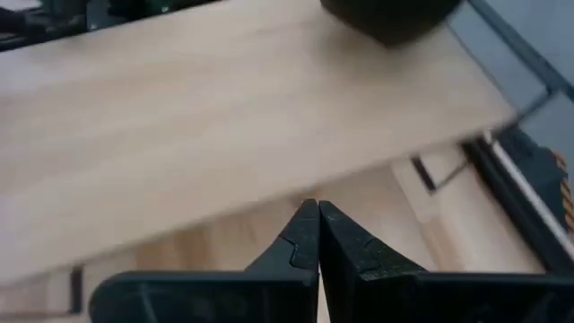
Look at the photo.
Please tell me the depth of the surface at <73, 301> as seen from the camera. Give it in m. Use a full sentence.
The distance between the lens and the surface at <73, 301> is 0.294 m.
Okay, how far behind the surface at <385, 100> does the surface at <410, 174> sit? Give it in m. Use a full sentence.
Relative to the surface at <385, 100>, the surface at <410, 174> is further back by 0.137 m.
Which object, the surface at <505, 262> or the surface at <487, 142>, has more distance to the camera? Use a full sentence.
In this photo, of the surface at <505, 262> and the surface at <487, 142>, the more distant one is the surface at <487, 142>.
Say the depth of the surface at <374, 216>. Give it in m. Use a full sentence.
The distance from the camera to the surface at <374, 216> is 0.327 m.
